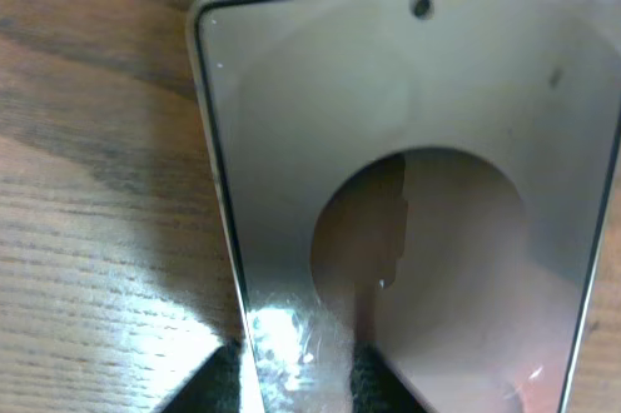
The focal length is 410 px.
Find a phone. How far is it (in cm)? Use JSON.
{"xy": [415, 118], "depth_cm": 7.4}
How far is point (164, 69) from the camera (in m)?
0.075
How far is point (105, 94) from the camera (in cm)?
7.6
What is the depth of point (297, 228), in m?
0.082
